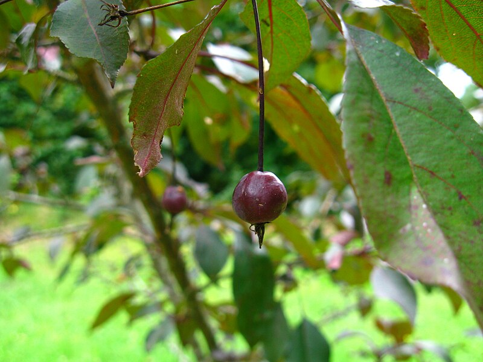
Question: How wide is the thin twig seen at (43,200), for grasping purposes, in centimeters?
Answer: 0.6 cm wide.

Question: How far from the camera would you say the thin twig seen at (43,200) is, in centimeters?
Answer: Roughly 48.5 cm.

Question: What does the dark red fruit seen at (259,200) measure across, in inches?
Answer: About 0.7 in across.

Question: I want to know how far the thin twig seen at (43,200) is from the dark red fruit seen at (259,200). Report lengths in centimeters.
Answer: About 32.2 cm.

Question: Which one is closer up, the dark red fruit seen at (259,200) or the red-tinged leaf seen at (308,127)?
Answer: Should be the dark red fruit.

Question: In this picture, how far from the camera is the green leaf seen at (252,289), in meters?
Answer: Maybe 0.345 m.

